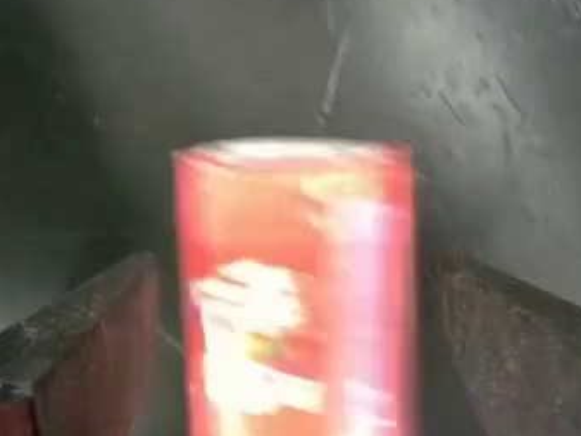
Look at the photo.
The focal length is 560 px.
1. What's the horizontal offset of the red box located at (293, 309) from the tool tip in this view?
Something like 0.2 cm left.
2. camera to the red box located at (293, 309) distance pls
Depth: 10.4 cm.
